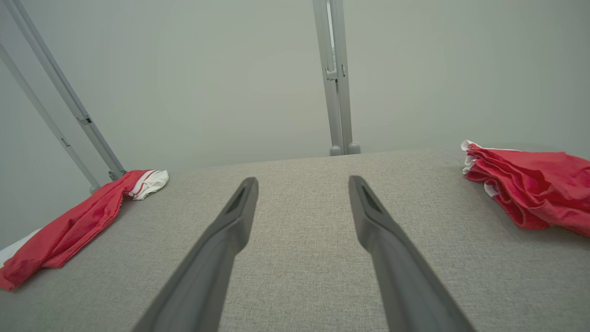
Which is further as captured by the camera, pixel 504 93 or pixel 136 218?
pixel 504 93

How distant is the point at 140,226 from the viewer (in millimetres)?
398

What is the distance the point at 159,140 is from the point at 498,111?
1210mm

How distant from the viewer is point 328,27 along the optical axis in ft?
2.069

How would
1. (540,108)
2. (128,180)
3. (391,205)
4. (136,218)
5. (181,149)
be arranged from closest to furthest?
(391,205) < (136,218) < (128,180) < (540,108) < (181,149)

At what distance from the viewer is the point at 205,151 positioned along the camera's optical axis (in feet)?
3.011

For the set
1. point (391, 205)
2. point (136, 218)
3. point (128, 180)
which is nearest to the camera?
point (391, 205)

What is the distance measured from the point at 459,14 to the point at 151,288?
2.860 ft

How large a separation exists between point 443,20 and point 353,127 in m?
0.376

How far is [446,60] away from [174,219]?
0.786 m

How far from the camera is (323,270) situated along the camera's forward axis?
0.258 meters

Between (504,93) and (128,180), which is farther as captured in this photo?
(504,93)

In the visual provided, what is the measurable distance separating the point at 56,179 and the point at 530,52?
1.571 metres

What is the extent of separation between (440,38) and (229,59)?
2.022ft

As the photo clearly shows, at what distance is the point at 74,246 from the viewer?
14.64 inches

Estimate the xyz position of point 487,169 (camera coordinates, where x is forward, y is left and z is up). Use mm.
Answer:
(286, -252, -5)

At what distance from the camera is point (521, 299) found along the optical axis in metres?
0.195

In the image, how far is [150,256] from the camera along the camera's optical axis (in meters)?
0.331

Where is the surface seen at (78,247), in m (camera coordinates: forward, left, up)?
(0.372, 0.368, -0.140)

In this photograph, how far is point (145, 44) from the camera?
731 mm

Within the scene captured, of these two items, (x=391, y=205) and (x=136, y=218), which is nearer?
(x=391, y=205)

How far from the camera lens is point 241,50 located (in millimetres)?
697

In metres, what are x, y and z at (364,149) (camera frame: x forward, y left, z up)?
(0.811, -0.256, 0.059)
